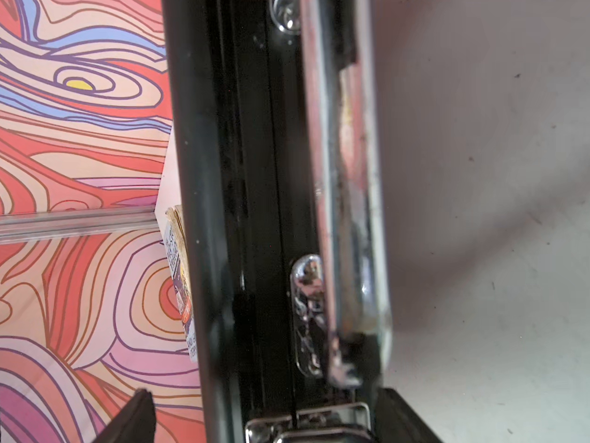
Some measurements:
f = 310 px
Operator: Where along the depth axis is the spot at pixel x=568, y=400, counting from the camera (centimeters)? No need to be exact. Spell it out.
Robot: fifteen centimetres
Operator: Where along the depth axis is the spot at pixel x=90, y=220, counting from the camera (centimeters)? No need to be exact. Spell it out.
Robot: fifty-nine centimetres
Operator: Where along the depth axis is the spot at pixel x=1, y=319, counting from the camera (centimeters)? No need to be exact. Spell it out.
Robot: forty-four centimetres
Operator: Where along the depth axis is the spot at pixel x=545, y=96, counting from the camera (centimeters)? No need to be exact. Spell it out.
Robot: fifteen centimetres
